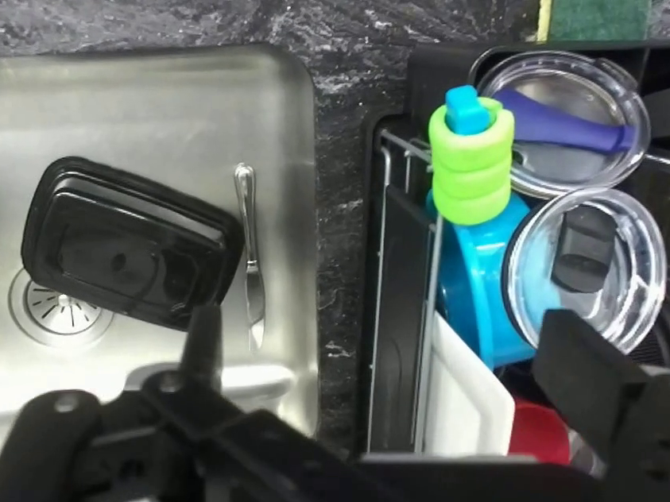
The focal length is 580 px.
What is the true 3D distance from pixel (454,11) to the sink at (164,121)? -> The distance is about 29.6 centimeters.
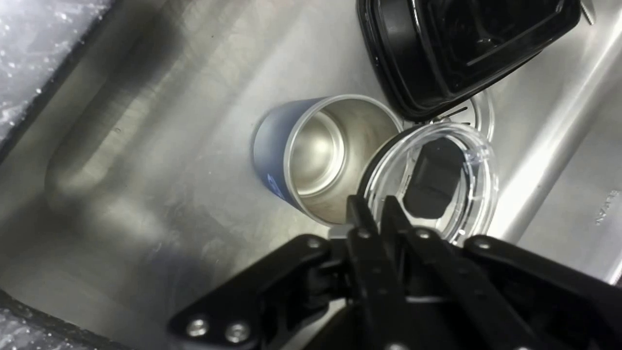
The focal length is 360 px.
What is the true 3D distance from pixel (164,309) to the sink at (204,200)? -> The distance is about 9.5 centimeters.
